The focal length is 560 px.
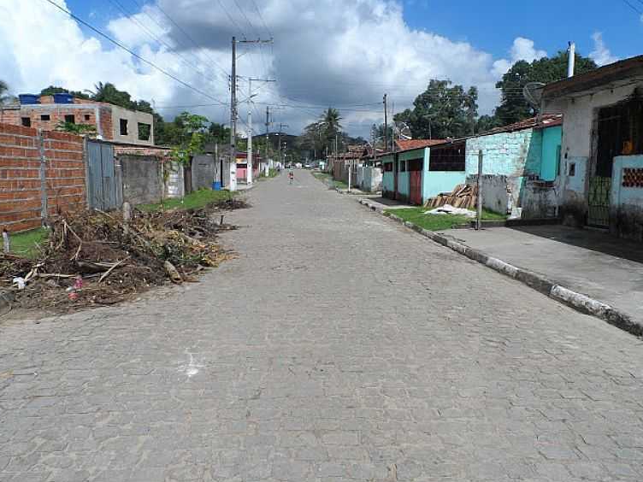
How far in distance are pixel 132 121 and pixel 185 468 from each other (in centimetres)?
5561

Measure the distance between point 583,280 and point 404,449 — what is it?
6239 mm

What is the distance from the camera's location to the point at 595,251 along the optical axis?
1133 cm

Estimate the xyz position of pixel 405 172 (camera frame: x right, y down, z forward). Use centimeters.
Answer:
(443, -362, 2948)

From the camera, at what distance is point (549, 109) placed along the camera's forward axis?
53.3ft

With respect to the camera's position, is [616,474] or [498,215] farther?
[498,215]

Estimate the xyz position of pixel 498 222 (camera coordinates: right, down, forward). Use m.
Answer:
(5.29, -0.55, 16.76)

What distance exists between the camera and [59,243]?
29.7ft

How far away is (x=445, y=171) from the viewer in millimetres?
25232

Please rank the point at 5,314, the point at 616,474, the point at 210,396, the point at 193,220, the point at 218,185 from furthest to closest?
the point at 218,185 → the point at 193,220 → the point at 5,314 → the point at 210,396 → the point at 616,474

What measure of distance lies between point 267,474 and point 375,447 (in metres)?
0.73

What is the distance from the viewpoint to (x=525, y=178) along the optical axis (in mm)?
21320

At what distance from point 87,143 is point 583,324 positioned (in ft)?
50.0

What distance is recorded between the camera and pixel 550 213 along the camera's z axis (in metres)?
17.0

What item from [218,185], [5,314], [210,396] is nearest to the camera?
[210,396]

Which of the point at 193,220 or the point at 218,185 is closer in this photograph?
the point at 193,220

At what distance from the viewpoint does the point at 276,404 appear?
4.10m

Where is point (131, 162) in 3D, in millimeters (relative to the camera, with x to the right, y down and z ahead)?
(-7368, -3029, 21556)

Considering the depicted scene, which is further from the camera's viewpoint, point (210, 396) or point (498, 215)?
point (498, 215)

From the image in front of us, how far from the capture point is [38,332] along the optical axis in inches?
241

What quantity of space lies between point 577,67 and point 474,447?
219ft

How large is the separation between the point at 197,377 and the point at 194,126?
29735 millimetres

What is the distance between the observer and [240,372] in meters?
4.76
